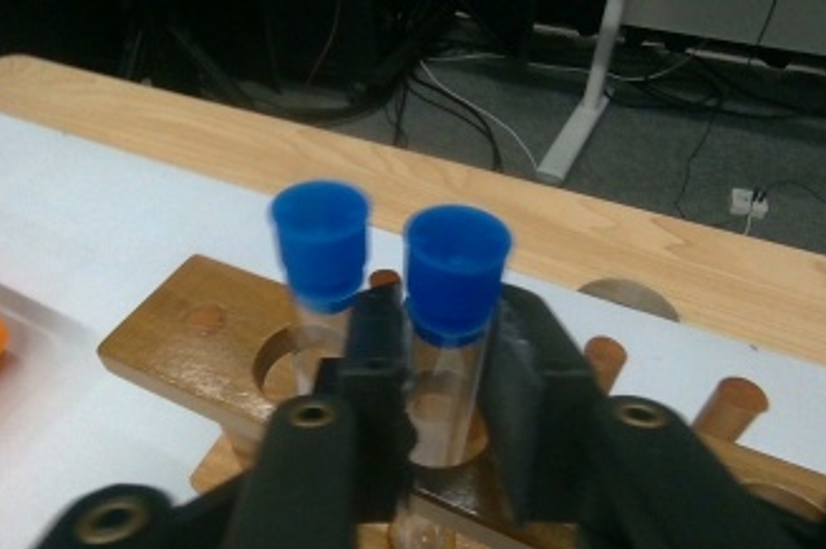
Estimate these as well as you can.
[request] Does the blue cap at (459, 240) measure wider than 2.7 centimeters across? Return a boolean.
[reply] False
[request] Where along the depth axis is the blue cap at (459, 240), counting from the camera (centimetres)? Just the number.
[reply] 7.1
[request] Please, the length of the blue cap at (459, 240) (centimetres)? Just the number.
[reply] 1.8
